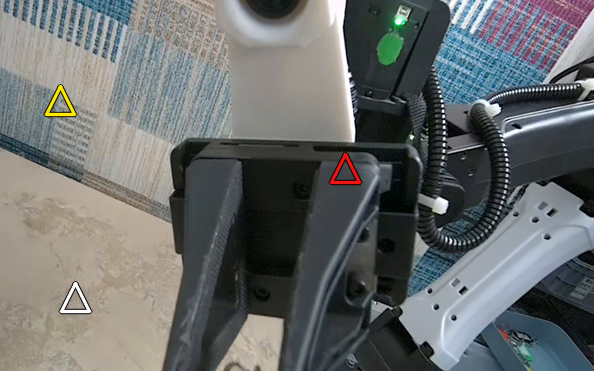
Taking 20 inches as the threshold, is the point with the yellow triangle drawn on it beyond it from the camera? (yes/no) yes
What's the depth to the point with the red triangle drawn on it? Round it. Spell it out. six inches
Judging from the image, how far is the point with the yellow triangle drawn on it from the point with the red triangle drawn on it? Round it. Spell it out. twenty-seven inches
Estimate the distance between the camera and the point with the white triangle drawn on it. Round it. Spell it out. eighteen inches
